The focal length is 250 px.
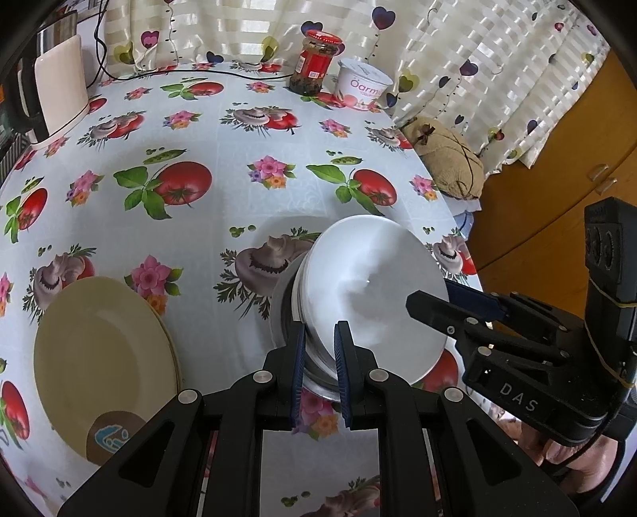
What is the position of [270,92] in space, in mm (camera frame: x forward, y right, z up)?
(360, -86, 322)

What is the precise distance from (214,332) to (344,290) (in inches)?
4.26

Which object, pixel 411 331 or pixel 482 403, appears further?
pixel 482 403

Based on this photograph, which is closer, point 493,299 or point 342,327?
point 342,327

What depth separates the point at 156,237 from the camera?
0.194 metres

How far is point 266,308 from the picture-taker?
20.3 centimetres

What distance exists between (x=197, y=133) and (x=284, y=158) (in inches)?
5.02

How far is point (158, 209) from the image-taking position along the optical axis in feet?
0.672

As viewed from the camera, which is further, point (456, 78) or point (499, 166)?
point (499, 166)

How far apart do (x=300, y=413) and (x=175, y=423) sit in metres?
0.145

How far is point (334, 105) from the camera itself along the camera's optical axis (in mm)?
399

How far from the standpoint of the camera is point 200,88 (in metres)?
0.316

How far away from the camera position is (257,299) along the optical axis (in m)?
0.203

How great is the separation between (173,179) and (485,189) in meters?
1.065

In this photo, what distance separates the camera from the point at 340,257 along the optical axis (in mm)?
159

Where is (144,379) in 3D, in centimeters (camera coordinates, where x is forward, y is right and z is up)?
(12.5, -11.9, -7.8)

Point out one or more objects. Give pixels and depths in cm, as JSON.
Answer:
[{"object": "metal bowl", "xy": [319, 381], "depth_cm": 14.6}, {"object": "red-lidded jar", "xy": [317, 63], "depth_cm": 32.1}, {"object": "yogurt tub", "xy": [362, 89], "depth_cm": 37.0}]

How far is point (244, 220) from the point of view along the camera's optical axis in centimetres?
23.1
